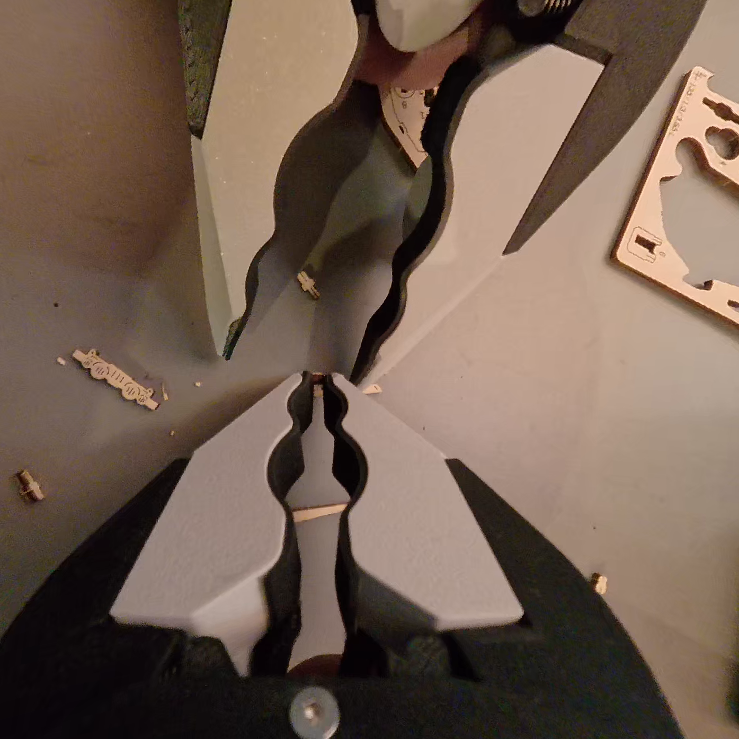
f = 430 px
The depth of the surface at x=637, y=37 is 10.0 cm.
In this image, the depth of the surface at x=16, y=366 is roughly 13.4 cm.
The depth of the surface at x=647, y=160 is 20.7 cm.
